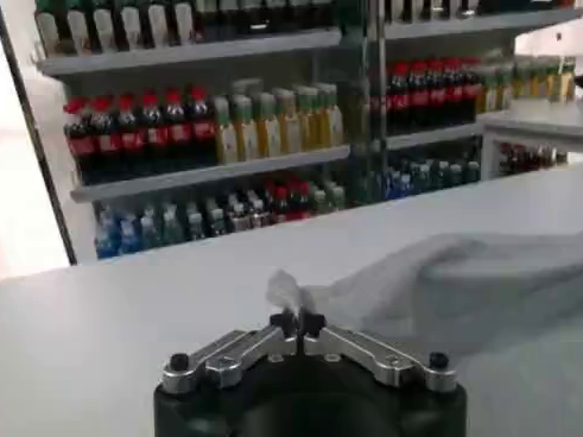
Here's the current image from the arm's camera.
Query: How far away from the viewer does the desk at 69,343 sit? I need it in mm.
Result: around 309 mm
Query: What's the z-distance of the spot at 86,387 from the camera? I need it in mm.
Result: around 260 mm
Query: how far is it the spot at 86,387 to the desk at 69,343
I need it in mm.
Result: around 65 mm
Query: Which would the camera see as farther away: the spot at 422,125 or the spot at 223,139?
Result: the spot at 422,125
